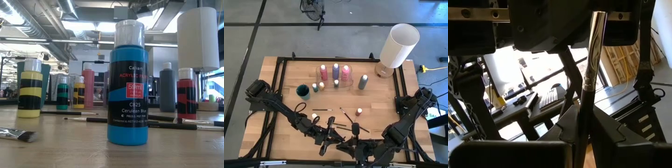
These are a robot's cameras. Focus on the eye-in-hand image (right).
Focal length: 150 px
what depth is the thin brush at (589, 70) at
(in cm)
8.1 centimetres

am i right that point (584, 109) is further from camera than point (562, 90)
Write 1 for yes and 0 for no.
0

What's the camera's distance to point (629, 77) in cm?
339.7 centimetres

